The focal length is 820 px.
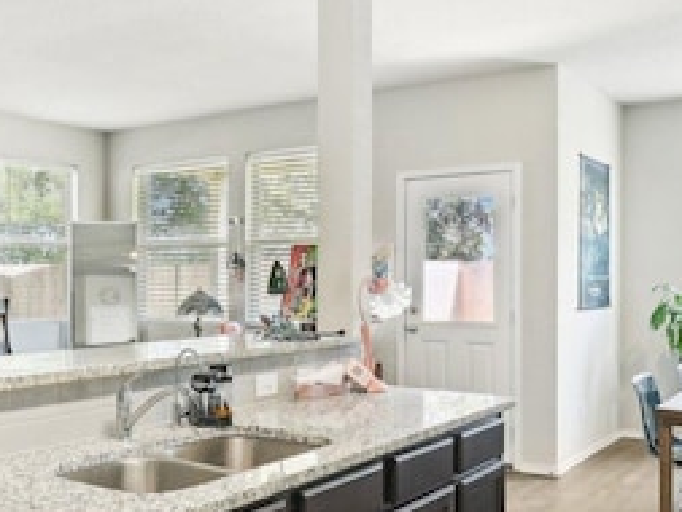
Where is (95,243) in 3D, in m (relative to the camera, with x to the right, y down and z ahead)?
(-0.95, -0.04, 3.06)

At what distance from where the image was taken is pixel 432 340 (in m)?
6.05

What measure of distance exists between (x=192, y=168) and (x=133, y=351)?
4819mm

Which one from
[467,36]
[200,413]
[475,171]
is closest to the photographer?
[200,413]

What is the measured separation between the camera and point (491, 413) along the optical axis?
118 inches

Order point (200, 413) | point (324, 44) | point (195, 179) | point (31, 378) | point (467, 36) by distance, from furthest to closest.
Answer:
1. point (195, 179)
2. point (467, 36)
3. point (324, 44)
4. point (200, 413)
5. point (31, 378)

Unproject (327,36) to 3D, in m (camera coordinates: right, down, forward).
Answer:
(-0.07, -0.90, 3.47)

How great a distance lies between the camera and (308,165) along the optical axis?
674 cm

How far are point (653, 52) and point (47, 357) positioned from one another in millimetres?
4363

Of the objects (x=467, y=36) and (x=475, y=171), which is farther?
(x=475, y=171)

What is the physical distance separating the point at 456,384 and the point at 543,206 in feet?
4.49

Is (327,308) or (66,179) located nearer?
(327,308)

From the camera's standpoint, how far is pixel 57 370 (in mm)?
2072

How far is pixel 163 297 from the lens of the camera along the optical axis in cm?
745

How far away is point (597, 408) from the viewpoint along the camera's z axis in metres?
6.39

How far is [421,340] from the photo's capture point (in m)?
6.09

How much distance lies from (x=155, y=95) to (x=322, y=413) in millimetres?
4195

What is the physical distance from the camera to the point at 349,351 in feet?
11.2

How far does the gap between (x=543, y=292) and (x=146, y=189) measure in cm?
376

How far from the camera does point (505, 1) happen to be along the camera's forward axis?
4314 mm

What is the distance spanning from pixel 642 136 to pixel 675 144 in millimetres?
253

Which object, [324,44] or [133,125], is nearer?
[324,44]

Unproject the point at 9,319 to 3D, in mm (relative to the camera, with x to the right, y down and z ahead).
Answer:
(-2789, 534, 6580)
